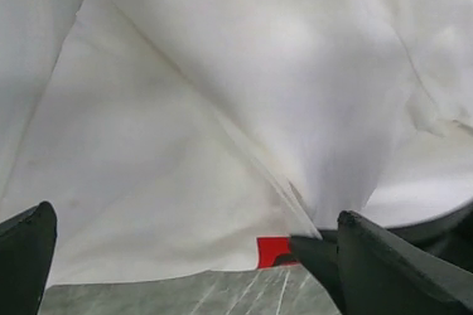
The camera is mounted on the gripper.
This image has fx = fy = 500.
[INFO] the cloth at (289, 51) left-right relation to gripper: right
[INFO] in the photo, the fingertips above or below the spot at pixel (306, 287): above
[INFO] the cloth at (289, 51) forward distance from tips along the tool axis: 12.9 centimeters
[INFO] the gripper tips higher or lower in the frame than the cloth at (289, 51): lower
